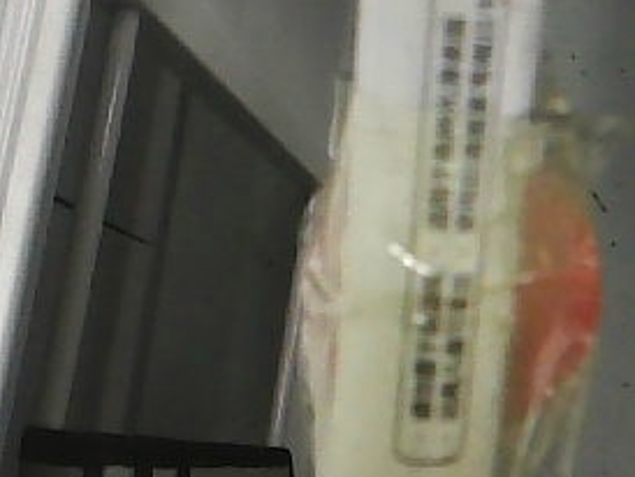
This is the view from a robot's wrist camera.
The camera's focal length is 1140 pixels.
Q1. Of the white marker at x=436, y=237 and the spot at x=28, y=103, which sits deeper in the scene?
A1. the spot at x=28, y=103

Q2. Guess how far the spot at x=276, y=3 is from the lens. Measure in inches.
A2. roughly 22.1in

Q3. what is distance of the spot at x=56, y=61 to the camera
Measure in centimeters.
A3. roughly 28.6cm

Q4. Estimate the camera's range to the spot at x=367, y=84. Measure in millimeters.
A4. roughly 92mm

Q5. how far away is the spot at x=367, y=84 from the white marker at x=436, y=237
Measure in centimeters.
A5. roughly 1.3cm

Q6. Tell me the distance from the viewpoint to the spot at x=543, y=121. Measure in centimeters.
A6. roughly 9.3cm

